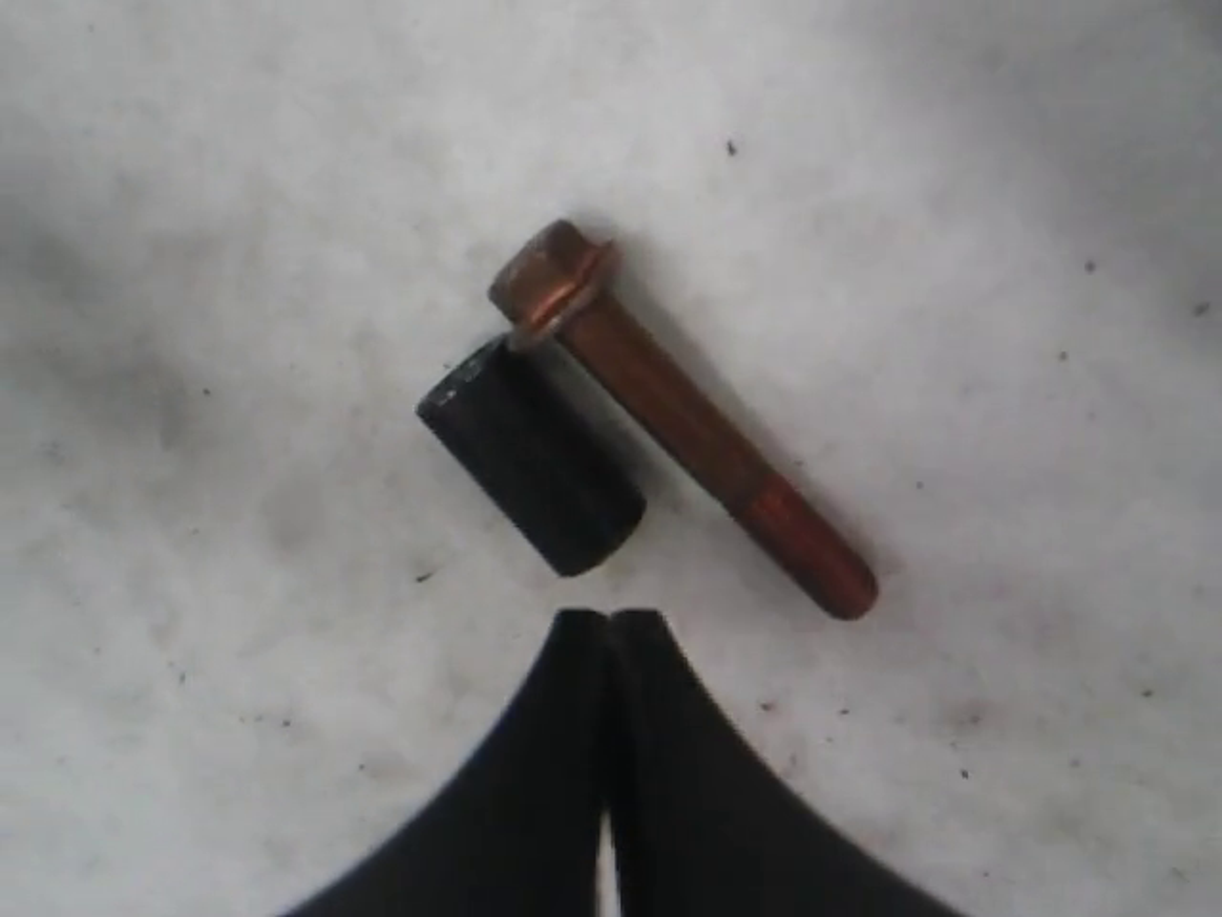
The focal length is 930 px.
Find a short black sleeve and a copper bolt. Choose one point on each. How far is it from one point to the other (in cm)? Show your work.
Short black sleeve: pixel (535, 459), depth ≈ 13.6 cm
Copper bolt: pixel (669, 421), depth ≈ 13.2 cm
Difference across the image ≈ 2.0 cm
Depth difference = 13.6 - 13.2 = 0.4 cm
Straight-line distance = √(difference across the image² + depth difference²) = √(2.0² + 0.4²) = 2.0 cm
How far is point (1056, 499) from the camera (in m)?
0.138
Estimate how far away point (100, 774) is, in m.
0.211
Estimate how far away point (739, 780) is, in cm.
7.9
